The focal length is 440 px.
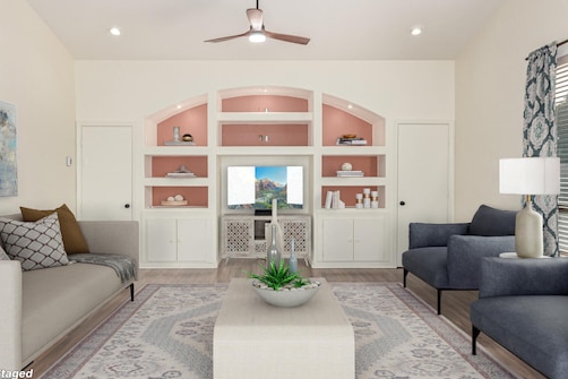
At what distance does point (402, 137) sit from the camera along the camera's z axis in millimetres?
5645

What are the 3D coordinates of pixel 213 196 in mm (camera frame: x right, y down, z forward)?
(-888, 84, 5529)

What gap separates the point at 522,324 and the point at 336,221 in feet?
11.0

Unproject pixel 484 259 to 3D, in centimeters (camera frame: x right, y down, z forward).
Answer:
(124, 43, 282)

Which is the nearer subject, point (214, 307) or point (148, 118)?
point (214, 307)

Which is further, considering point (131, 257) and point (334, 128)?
point (334, 128)

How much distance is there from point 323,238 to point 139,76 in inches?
121

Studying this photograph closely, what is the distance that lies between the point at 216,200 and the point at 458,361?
3.48 m

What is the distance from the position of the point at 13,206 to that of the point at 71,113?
1.67m

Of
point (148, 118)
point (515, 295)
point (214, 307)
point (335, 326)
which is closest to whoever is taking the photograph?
point (335, 326)

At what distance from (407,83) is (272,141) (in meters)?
1.96

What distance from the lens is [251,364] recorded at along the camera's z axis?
2269 millimetres

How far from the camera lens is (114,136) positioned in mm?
5451

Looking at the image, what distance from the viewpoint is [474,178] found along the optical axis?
5.19m

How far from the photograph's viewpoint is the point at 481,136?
5021 millimetres

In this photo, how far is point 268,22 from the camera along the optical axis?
4.68 meters

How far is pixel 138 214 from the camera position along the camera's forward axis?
5.47 m

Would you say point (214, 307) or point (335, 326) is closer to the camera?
point (335, 326)

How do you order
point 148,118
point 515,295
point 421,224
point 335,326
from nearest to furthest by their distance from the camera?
point 335,326 < point 515,295 < point 421,224 < point 148,118

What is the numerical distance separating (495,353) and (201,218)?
11.7ft

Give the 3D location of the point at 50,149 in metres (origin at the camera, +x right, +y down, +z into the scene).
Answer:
(-2.58, -0.44, 4.78)

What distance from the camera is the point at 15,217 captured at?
12.4 ft

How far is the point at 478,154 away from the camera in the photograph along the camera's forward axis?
510 cm
